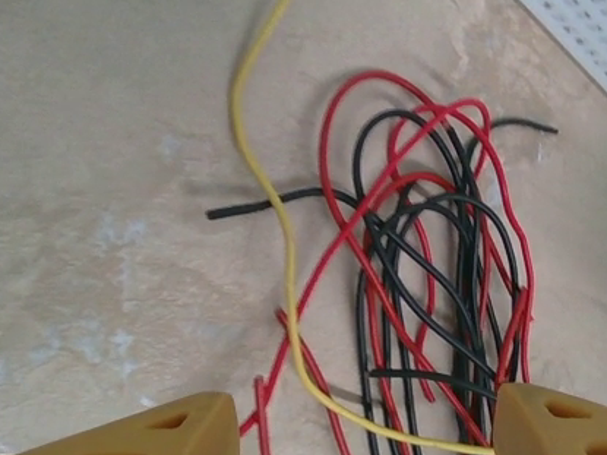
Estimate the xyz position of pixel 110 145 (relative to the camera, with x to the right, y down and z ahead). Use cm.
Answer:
(-5.7, -2.4, 17.3)

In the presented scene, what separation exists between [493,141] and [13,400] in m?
0.22

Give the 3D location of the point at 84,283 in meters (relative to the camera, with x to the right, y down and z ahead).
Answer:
(-0.062, 0.016, 0.169)

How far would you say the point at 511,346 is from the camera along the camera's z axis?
0.26 metres

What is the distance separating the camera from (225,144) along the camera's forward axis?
0.19 metres

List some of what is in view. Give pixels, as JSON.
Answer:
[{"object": "yellow cable", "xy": [277, 201]}]

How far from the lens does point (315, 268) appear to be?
202 millimetres

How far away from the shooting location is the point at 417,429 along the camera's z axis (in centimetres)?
23.4

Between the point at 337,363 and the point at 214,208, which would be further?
the point at 337,363

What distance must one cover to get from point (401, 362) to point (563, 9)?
180mm

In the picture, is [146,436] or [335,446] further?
[335,446]

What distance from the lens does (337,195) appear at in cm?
21.2

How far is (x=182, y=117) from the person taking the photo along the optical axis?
185 mm

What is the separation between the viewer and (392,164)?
217 mm

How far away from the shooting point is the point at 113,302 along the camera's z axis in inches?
6.83

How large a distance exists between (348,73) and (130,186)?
95mm

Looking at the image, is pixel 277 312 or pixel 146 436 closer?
pixel 146 436
